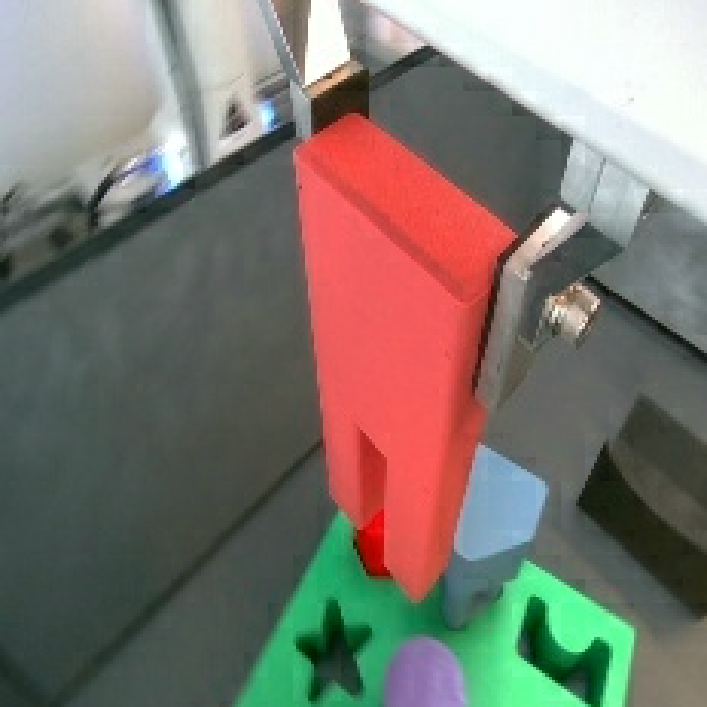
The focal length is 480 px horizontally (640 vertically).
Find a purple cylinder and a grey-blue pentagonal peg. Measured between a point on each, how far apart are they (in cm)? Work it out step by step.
Purple cylinder: at (425, 705), depth ≈ 27.7 cm
Grey-blue pentagonal peg: at (498, 516), depth ≈ 28.1 cm
Offset across the image ≈ 9.3 cm
Depth offset = 28.1 - 27.7 = 0.4 cm
Distance = sqrt(offset across the image^2 + depth offset^2) = sqrt(9.3^2 + 0.4^2) = 9.3 cm
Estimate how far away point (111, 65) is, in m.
0.739
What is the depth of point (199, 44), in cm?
55.0
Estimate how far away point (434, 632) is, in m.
0.348
